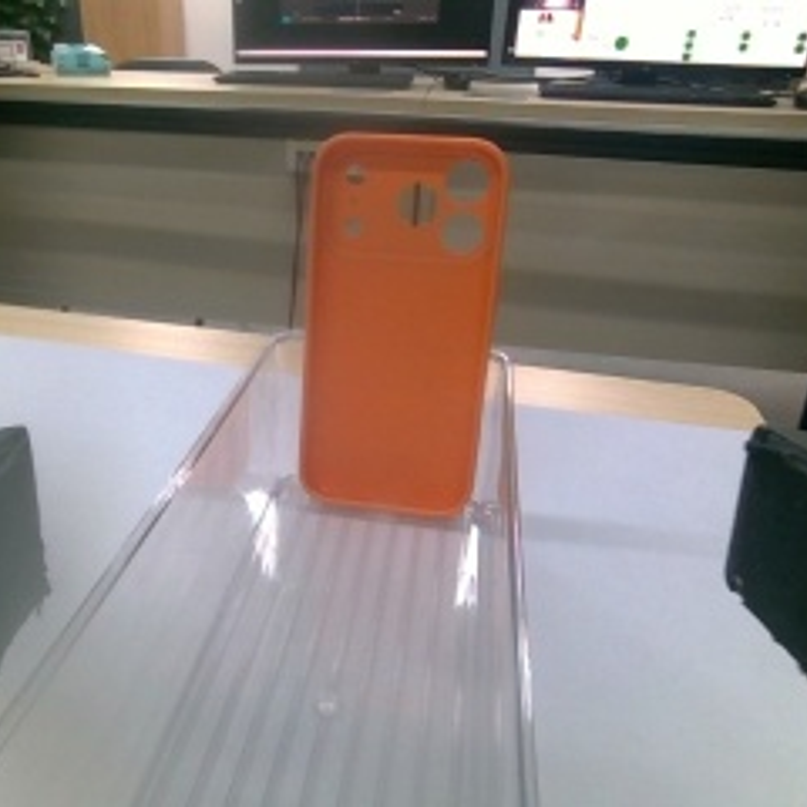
Question: Who is nearer to the camera, the orange phone case or the ribbed tray?
Answer: The ribbed tray.

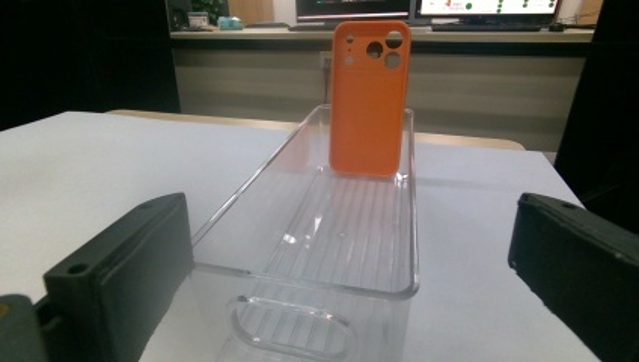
Question: Who is nearer to the camera, the box at (318, 299) or the orange phone case?
Answer: The box.

